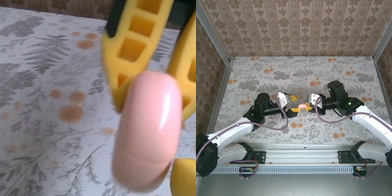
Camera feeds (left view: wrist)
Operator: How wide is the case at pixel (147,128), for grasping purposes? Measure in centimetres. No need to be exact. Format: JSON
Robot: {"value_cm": 2}
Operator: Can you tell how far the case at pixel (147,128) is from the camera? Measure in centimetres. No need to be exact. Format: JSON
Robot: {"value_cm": 9}
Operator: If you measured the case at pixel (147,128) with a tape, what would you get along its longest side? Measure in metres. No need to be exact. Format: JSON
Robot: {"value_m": 0.05}
